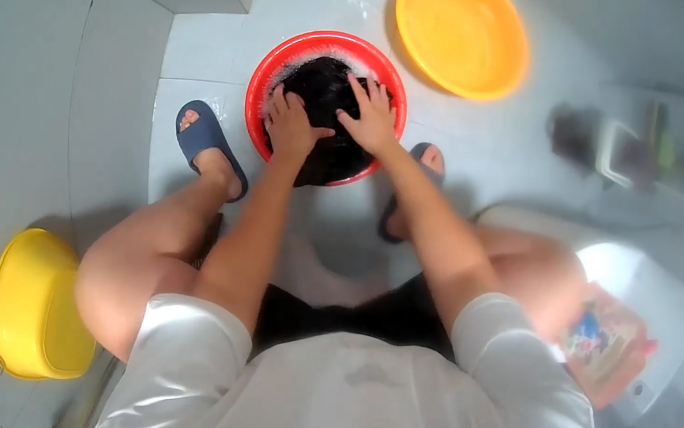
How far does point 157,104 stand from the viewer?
649 mm

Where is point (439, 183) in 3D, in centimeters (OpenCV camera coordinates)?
(26.6, -8.5, 76.1)

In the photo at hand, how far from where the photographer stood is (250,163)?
79.1 cm

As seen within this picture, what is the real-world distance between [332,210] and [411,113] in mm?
351

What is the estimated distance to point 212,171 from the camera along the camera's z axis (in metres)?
0.620

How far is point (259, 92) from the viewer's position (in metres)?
0.615

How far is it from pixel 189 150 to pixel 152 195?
0.197m

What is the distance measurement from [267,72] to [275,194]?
35.5 centimetres

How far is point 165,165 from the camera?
2.204ft

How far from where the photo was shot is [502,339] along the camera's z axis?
244 mm

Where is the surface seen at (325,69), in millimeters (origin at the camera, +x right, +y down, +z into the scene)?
(-33, -334, 609)

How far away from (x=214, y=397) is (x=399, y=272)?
71.1 centimetres

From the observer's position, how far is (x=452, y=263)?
1.175 ft

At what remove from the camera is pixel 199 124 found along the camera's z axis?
65.3 centimetres

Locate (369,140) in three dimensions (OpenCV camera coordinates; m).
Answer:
(0.051, -0.132, 0.510)

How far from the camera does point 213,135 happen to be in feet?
2.219
